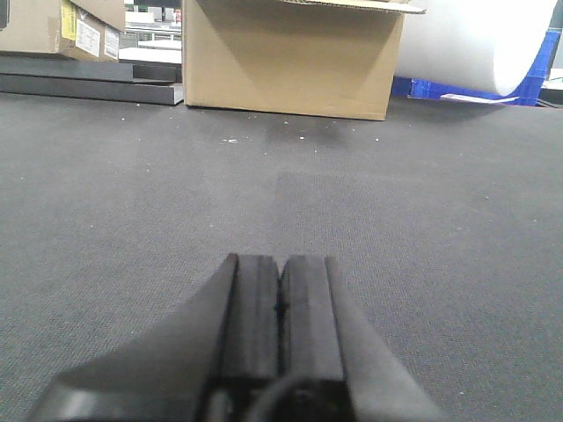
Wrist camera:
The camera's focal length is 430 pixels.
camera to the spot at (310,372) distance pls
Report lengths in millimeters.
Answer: 72 millimeters
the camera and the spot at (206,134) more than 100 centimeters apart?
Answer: no
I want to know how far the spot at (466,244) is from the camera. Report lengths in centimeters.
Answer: 44.8 centimeters
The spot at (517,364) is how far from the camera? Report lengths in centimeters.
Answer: 29.3 centimeters
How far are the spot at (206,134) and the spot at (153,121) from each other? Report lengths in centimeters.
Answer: 12.7 centimeters
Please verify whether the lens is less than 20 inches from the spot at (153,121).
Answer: no
